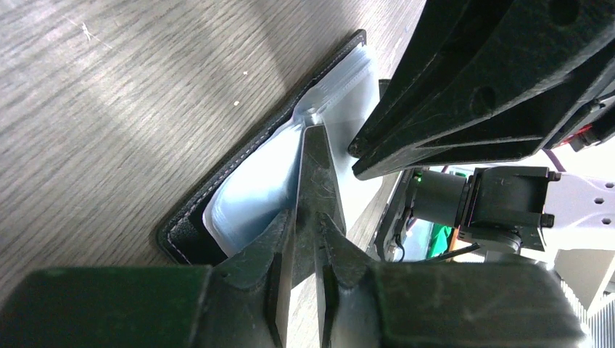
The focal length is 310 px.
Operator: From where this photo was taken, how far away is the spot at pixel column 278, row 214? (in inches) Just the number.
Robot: 5.2
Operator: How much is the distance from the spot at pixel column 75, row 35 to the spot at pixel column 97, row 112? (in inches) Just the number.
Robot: 0.7
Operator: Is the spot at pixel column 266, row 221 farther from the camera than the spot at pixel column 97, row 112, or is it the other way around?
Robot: spot at pixel column 266, row 221
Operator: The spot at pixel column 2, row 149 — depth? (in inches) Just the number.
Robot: 2.4
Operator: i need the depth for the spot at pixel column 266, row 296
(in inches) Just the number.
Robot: 2.4
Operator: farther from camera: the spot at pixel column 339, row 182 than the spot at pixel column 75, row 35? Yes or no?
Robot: Yes
